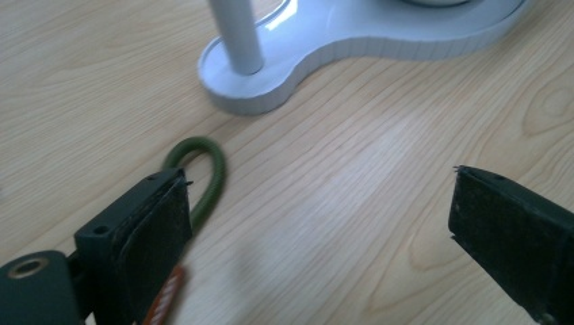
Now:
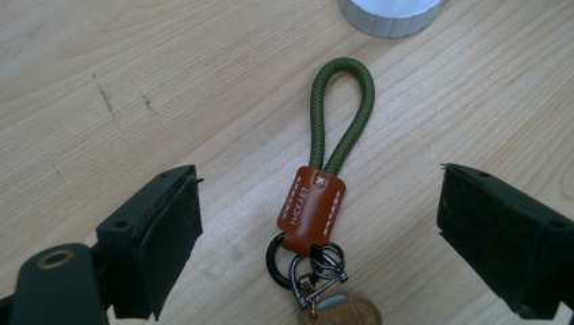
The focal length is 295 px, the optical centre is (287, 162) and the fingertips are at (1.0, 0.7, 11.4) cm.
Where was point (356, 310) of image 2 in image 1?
out of view
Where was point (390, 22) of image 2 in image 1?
[239, 102]
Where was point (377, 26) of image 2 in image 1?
[230, 106]
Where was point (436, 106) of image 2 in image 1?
[289, 178]
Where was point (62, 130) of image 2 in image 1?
out of view
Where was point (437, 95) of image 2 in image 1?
[290, 168]
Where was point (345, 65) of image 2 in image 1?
[197, 144]
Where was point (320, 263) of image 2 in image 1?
out of view
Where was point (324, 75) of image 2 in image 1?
[175, 153]
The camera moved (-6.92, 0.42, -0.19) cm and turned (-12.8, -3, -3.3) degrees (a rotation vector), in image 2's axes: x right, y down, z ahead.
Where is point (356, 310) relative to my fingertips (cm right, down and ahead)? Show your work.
In image 1: out of view, so can't triangulate
Estimated depth ≈ 12.8 cm
Right of the camera = (x - centre x) × depth / focal length = (356 - 287) × 12.8 / 295 = 3.0 cm
Down from the camera = (y - centre y) × depth / focal length = (310 - 162) × 12.8 / 295 = 6.4 cm
From the fingertips = (right, down, depth) - fingertips = (3.0, 6.4, 12.8) - (1.0, 0.7, 11.4) = (2.0, 5.7, 1.4) cm
Between the fingers? no
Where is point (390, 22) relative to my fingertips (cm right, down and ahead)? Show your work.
In image 1: (239, 102)
Lens distortion: small
Without the rotation = (239, 102) rotated by (12.8, 3, 3.3) degrees = (258, 27)
Disparity in x = 258 - 390 = -132 px
Pixels from centre = 258 - 287 = -29 px
Depth = (focal length × move right - pixels from centre × move ahead) / disparity = (295 × (-6.92) - (-29) × (-0.19)) / (-132) = (-2041.4 - 5.51) / (-132) = -2046.91 / (-132) = 15.5 cm
Right of the camera = (x - centre x) × depth / focal length = (390 - 287) × 15.5 / 295 = 5.4 cm
Down from the camera = (y - centre y) × depth / focal length = (22 - 162) × 15.5 / 295 = -7.4 cm
From the fingertips = (right, down, depth) - fingertips = (5.4, -7.4, 15.5) - (1.0, 0.7, 11.4) = (4.4, -8.1, 4.1) cm
Between the fingers? no
